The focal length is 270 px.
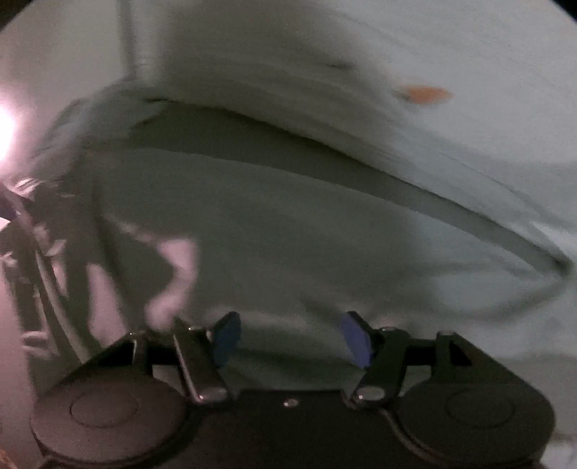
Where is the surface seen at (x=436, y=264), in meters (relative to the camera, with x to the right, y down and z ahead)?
(0.183, 0.015, 0.312)

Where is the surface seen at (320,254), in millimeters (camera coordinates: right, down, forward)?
(31, 2, 316)

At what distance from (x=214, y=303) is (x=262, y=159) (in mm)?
284

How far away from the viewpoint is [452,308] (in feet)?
0.888

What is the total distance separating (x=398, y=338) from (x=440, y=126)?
1.086 feet

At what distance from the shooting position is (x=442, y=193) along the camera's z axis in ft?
1.217

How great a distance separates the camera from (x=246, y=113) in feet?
1.527

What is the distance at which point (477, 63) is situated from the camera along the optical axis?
210 mm

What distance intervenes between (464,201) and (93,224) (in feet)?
1.827

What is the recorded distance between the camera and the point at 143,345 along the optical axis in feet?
0.256

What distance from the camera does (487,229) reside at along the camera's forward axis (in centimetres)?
37.1

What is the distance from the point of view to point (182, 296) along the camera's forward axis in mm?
262

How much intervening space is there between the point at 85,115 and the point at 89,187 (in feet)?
0.783

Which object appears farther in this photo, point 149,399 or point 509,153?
point 509,153

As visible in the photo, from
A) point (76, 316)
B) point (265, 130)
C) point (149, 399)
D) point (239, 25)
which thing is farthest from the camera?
point (265, 130)

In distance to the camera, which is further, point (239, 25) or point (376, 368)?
point (239, 25)

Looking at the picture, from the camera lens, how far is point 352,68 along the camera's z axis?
299 millimetres

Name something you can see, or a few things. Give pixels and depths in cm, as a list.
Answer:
- carrot-print cloth (422, 94): 27.7 cm
